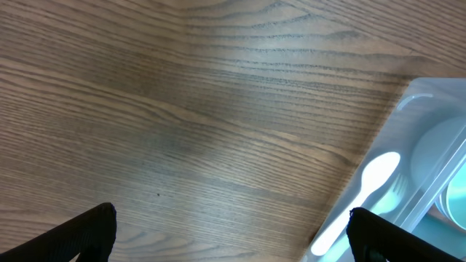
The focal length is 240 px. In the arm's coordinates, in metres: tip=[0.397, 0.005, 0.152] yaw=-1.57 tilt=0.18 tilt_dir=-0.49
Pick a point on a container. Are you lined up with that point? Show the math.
Container: pixel (431, 105)
Going straight down, the gripper lands at: (220, 119)
Offset right in the image: about 0.232 m
Offset up in the image: about 0.015 m
Image right, in the arm's axes = (cos(yaw), sin(yaw)) = (cos(-1.57), sin(-1.57)) = (0.001, -1.000)
Image up, in the arm's axes = (-sin(yaw), cos(yaw)) = (1.000, 0.001)
Move = offset right * image right + offset up * image up = 0.232 * (0.001, -1.000) + 0.015 * (1.000, 0.001) = (0.015, -0.232) m
Target = tip + move = (0.397, 0.005) + (0.015, -0.232) = (0.412, -0.227) m
Length of the move = sqrt(0.015^2 + (-0.232)^2) = 0.232 m
Lined up (within 0.02 m)? 0.232 >= 0.02, so no
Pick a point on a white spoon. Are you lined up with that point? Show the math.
White spoon: pixel (379, 169)
Going straight down, the gripper lands at: (220, 119)
Offset right in the image: about 0.188 m
Offset up in the image: about -0.063 m
Image right, in the arm's axes = (cos(yaw), sin(yaw)) = (cos(-1.57), sin(-1.57)) = (0.001, -1.000)
Image up, in the arm's axes = (-sin(yaw), cos(yaw)) = (1.000, 0.001)
Move = offset right * image right + offset up * image up = 0.188 * (0.001, -1.000) + (-0.063) * (1.000, 0.001) = (-0.063, -0.188) m
Target = tip + move = (0.397, 0.005) + (-0.063, -0.188) = (0.334, -0.183) m
Length of the move = sqrt((-0.063)^2 + (-0.188)^2) = 0.198 m
Lined up (within 0.02 m)? 0.198 >= 0.02, so no
